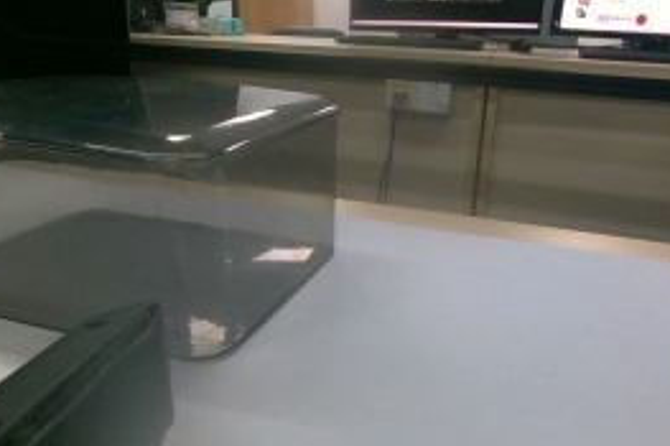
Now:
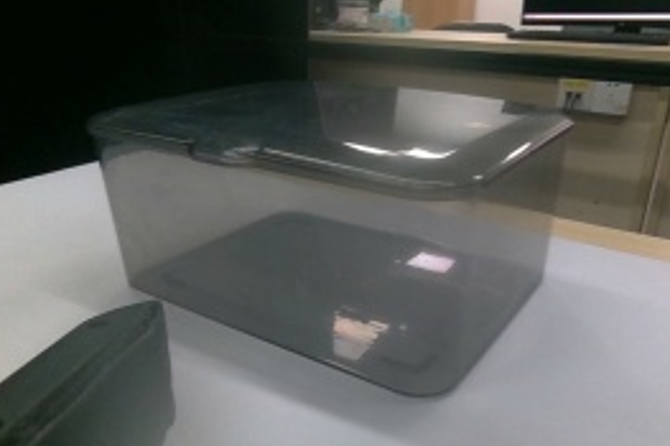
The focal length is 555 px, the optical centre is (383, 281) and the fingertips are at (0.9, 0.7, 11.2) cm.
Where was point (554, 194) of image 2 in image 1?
[333, 173]
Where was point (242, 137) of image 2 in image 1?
out of view
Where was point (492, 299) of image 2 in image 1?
[272, 269]
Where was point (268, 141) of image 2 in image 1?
[21, 126]
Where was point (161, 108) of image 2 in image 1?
out of view
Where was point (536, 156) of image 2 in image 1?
[300, 135]
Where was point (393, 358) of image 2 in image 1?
[174, 329]
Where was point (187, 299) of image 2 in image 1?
out of view
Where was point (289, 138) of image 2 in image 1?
[44, 123]
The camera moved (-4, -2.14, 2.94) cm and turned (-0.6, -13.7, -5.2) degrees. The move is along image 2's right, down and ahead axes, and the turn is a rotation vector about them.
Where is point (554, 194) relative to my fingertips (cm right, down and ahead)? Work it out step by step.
Same point in image 1: (333, 173)
Lens distortion: small
With the camera's turn undone = (333, 173) rotated by (0.6, 13.7, 5.2) degrees = (477, 168)
Disparity in x = 477 - 554 = -77 px
Pixels from centre = 477 - 383 = 94 px
Depth = (focal length × move right - pixels from centre × move ahead) / disparity = (555 × (-4) - 94 × 2.94) / (-77) = (-2220 - 276.36) / (-77) = -2496.36 / (-77) = 32.4 cm
Right of the camera = (x - centre x) × depth / focal length = (554 - 383) × 32.4 / 555 = 10.0 cm
Down from the camera = (y - centre y) × depth / focal length = (194 - 281) × 32.4 / 555 = -5.1 cm
Offset = (right, down, depth) - fingertips = (10.0, -5.1, 32.4) - (0.9, 0.7, 11.2) = (9.1, -5.8, 21.2) cm
If I closed now, would that point be between the fingertips? no
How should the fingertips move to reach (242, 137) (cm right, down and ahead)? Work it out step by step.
Same point in image 1: out of view, so can't triangulate
Estimated depth ≈ 25.0 cm
Right of the camera = (x - centre x) × depth / focal length = (242 - 383) × 25.0 / 555 = -6.4 cm
Down from the camera = (y - centre y) × depth / focal length = (137 - 281) × 25.0 / 555 = -6.5 cm
Offset = (right, down, depth) - fingertips = (-6.4, -6.5, 25.0) - (0.9, 0.7, 11.2) = (-7.3, -7.2, 13.8) cm
If I closed now, would that point be between the fingertips? no
